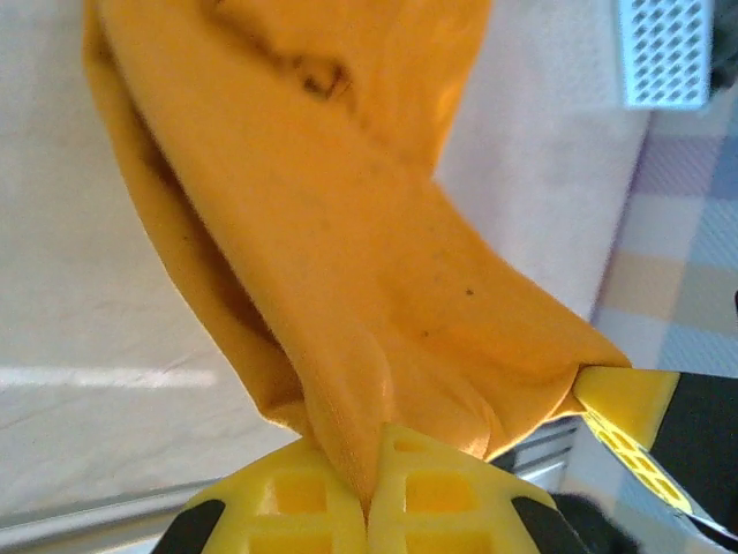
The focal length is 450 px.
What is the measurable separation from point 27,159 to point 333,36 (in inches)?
5.83

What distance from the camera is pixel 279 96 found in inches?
8.49

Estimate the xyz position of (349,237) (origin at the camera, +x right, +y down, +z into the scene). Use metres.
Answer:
(-0.006, -0.021, 0.230)

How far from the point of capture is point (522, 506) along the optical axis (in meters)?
0.061

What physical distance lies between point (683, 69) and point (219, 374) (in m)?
0.533

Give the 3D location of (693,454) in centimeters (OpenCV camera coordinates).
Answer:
(12.6, 6.7, 17.0)

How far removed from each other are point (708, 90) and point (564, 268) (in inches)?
9.36

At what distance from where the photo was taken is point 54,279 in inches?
7.04

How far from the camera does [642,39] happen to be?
464 mm

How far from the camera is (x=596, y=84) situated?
473mm

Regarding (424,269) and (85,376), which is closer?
(85,376)

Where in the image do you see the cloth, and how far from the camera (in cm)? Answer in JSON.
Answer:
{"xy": [347, 266], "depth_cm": 22.2}

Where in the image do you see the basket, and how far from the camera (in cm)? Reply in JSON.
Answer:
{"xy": [662, 51], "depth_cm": 46.0}

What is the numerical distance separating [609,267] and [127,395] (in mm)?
623

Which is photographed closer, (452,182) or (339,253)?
(339,253)

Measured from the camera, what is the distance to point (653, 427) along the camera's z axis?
176 millimetres

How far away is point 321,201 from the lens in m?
0.223

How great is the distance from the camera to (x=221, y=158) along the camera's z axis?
0.571 ft
